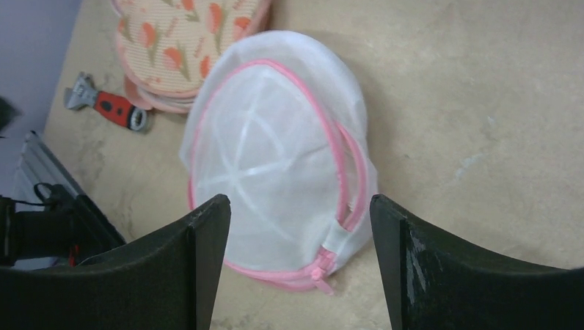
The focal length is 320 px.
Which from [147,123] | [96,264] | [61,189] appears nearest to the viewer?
[96,264]

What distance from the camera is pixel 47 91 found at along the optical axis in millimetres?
614

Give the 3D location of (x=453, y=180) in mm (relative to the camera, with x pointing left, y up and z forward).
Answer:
(-99, -10, 190)

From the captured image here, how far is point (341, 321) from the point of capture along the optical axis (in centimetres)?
22.2

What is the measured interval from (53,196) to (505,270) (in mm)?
610

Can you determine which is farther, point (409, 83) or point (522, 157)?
point (409, 83)

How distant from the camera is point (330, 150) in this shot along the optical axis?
19.2cm

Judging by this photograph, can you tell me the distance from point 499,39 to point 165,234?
20.6 centimetres

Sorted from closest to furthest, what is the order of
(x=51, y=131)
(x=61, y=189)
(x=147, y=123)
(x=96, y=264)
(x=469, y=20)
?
(x=96, y=264)
(x=469, y=20)
(x=147, y=123)
(x=61, y=189)
(x=51, y=131)

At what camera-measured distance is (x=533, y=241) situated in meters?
0.163

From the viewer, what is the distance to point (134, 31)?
350 millimetres

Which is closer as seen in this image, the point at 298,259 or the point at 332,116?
the point at 332,116

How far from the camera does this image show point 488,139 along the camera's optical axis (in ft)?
0.596

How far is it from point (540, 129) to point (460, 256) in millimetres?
139

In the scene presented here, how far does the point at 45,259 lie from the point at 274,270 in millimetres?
418

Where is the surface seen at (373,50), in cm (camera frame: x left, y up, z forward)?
(-6.0, 8.4, 23.1)

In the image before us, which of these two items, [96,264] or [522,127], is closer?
[96,264]

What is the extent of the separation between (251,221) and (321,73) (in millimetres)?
107

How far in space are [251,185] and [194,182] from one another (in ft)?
0.244

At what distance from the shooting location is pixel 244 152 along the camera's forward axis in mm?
212

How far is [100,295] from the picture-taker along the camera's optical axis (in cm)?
5.6

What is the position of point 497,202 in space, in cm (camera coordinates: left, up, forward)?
(-11.7, -2.1, 17.5)

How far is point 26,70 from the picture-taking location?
583mm
